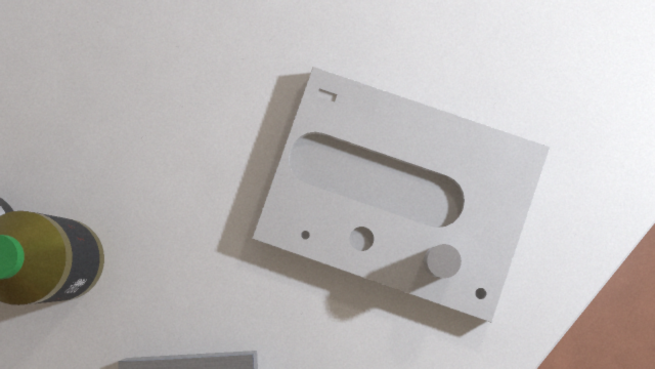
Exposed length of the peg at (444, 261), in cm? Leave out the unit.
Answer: 4.2
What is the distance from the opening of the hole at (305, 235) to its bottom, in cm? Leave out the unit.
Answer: 0.6
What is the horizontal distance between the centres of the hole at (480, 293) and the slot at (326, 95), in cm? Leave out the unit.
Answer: 20.0
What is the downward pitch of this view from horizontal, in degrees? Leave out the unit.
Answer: 85
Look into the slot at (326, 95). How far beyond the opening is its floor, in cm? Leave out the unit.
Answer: 0.3
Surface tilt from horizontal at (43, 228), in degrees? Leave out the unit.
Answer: 56
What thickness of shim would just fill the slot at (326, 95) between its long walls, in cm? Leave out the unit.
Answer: 0.7
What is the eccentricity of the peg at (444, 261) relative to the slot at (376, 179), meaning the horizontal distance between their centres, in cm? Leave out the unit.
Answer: 8.2
